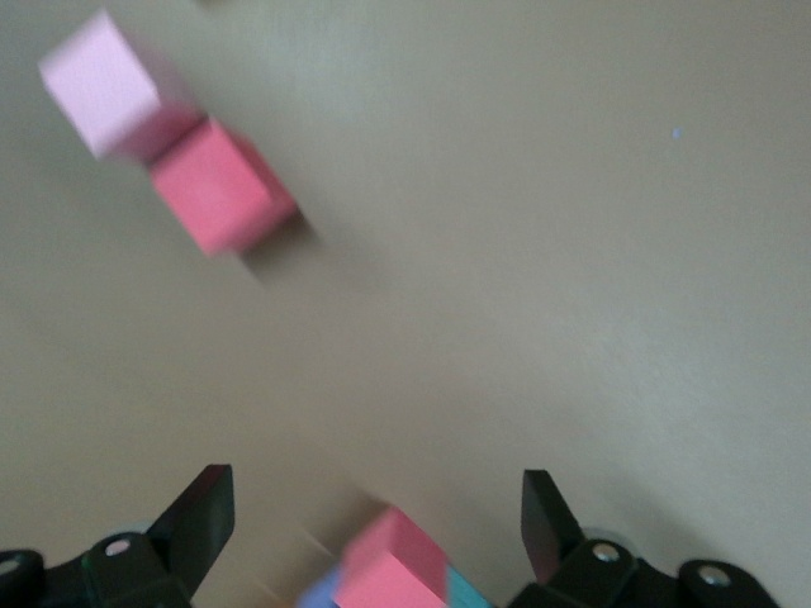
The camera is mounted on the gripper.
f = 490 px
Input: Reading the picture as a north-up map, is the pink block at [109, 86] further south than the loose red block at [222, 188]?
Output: no
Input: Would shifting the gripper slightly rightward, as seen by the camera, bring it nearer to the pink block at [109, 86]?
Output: no
